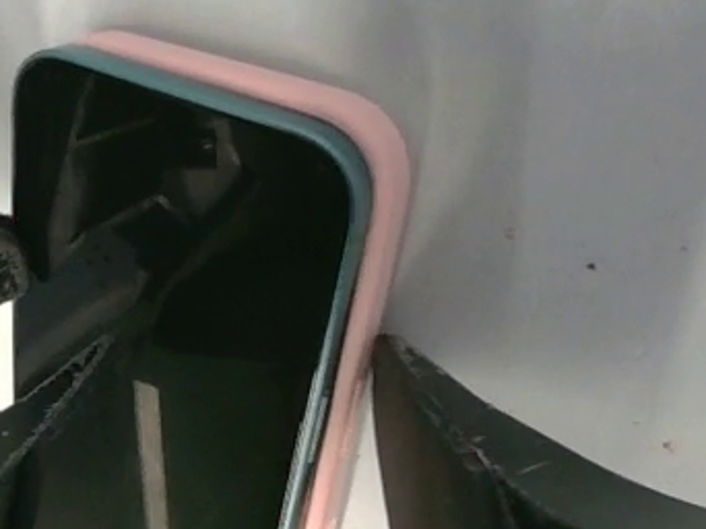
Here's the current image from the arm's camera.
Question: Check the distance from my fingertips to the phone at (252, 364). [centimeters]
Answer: Approx. 0.5 centimeters.

